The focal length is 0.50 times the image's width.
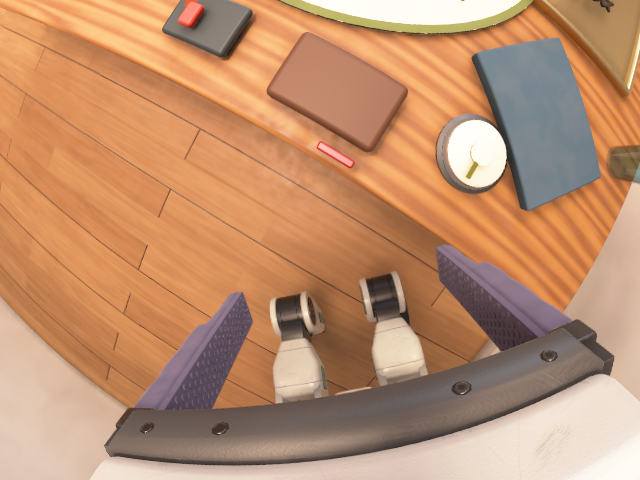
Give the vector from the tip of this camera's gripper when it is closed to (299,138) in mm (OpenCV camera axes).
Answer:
(-44, -178, 242)

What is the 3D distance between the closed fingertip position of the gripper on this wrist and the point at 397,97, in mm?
301

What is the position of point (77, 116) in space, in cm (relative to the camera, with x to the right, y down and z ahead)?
(-116.9, -59.5, 115.4)

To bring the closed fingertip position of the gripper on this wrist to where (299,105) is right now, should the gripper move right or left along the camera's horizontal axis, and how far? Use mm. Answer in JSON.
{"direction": "left", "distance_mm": 41}

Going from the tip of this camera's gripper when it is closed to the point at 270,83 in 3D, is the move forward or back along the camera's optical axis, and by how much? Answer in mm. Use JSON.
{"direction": "forward", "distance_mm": 189}

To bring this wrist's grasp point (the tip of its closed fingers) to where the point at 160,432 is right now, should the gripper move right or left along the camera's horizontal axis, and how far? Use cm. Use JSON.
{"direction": "left", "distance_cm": 5.7}

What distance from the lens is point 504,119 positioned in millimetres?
401

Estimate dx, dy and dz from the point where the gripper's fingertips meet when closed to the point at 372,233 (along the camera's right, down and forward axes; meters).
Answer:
(0.191, -0.056, 1.032)

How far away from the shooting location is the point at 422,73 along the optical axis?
418mm

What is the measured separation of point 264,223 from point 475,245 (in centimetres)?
90.4

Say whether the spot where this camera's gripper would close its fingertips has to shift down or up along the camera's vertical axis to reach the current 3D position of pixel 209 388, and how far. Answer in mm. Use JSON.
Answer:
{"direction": "down", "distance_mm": 37}

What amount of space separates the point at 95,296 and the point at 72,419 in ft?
2.453

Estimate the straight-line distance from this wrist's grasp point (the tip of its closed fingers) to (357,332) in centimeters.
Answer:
120.0

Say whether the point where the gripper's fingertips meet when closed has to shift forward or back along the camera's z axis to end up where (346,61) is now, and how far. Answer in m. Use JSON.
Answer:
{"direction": "forward", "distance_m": 0.176}

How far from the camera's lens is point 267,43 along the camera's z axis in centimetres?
41.5

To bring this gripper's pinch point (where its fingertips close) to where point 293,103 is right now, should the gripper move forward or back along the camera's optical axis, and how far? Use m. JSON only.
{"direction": "forward", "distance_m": 0.192}

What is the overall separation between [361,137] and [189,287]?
1.162 meters

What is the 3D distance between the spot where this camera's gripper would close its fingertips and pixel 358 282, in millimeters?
1098

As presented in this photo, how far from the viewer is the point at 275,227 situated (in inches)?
49.04

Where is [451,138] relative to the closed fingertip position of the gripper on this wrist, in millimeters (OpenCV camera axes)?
(174, -176, 211)
